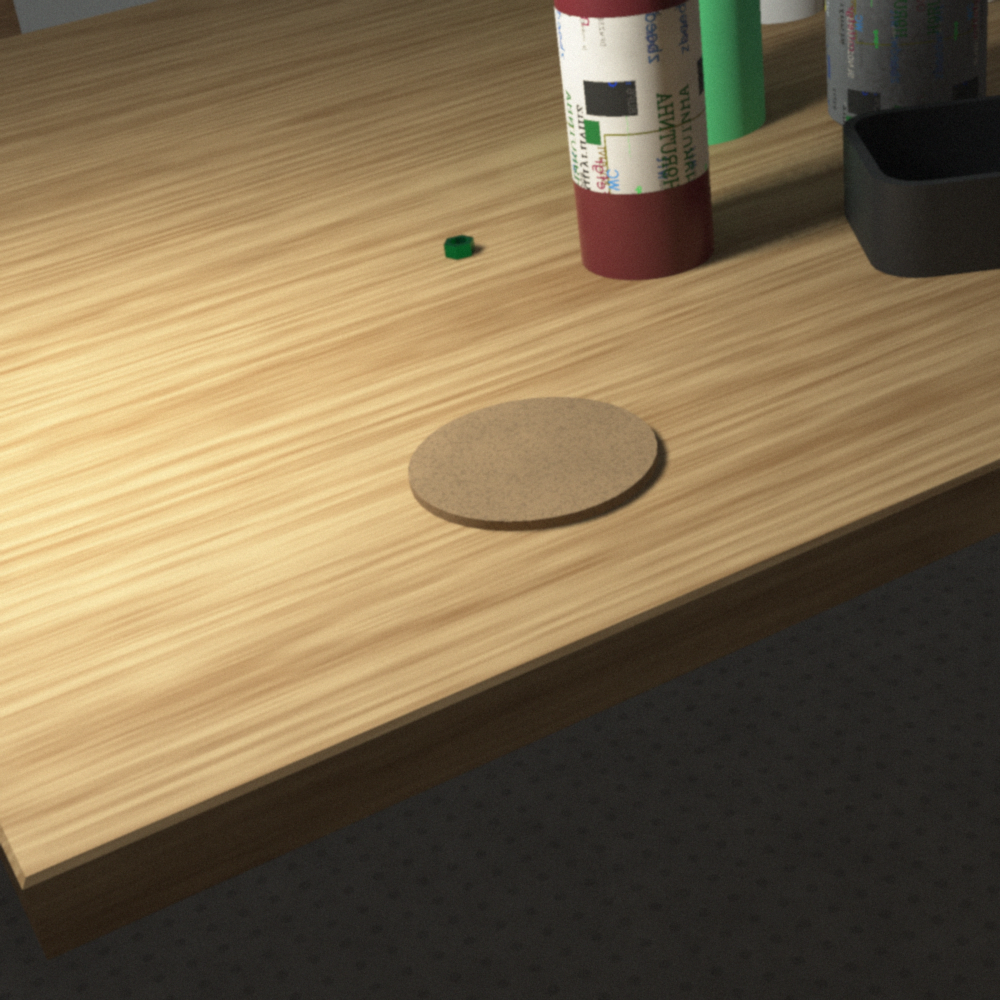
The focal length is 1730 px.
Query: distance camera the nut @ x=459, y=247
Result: 79.6 centimetres.
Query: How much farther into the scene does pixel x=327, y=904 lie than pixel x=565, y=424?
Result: 117.6 centimetres.
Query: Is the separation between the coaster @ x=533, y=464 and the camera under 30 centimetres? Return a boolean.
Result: False
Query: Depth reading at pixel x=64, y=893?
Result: 47.0 centimetres.
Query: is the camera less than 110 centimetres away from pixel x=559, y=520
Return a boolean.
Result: True
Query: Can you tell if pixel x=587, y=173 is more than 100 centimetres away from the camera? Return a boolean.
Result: False
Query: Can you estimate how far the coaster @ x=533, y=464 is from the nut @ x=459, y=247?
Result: 21.0 centimetres.
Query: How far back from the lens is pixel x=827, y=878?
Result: 175.9 centimetres.
